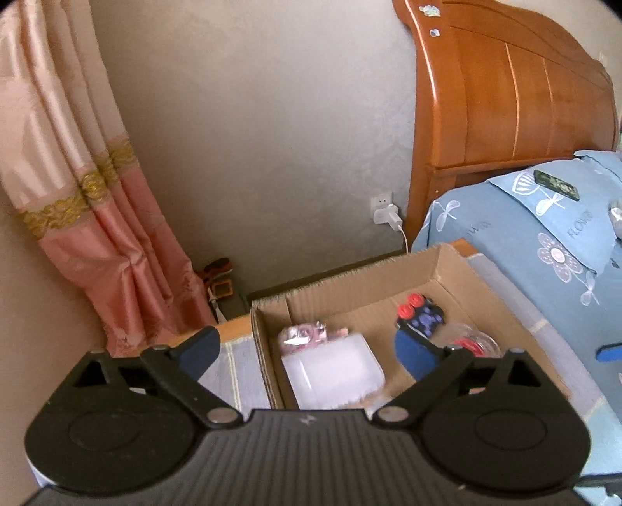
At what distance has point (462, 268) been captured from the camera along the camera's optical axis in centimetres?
31.3

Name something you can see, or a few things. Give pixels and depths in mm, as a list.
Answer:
- white container [332,370]: 248 mm
- cardboard box [447,265]: 339 mm
- pink keychain [307,336]: 289 mm
- wooden headboard [505,97]: 608 mm

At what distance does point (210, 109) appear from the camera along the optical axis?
60.8 cm

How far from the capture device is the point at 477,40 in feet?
1.706

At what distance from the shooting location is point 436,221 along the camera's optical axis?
737 millimetres

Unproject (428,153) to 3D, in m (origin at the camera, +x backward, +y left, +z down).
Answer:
(-0.677, -0.316, -0.283)

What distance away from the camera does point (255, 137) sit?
692 millimetres

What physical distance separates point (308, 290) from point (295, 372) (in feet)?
0.307

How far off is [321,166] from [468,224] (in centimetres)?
43.5

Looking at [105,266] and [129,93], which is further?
[129,93]

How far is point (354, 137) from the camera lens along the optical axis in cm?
77.1

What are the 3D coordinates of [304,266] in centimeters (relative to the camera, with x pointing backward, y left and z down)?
(-102.7, 1.2, 1.7)

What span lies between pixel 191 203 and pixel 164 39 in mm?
453

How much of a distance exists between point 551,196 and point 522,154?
26.2cm

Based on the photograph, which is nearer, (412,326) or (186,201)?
(412,326)

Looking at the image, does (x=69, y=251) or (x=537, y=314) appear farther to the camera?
(x=69, y=251)

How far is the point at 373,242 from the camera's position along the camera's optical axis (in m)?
1.056

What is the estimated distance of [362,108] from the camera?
0.719 meters
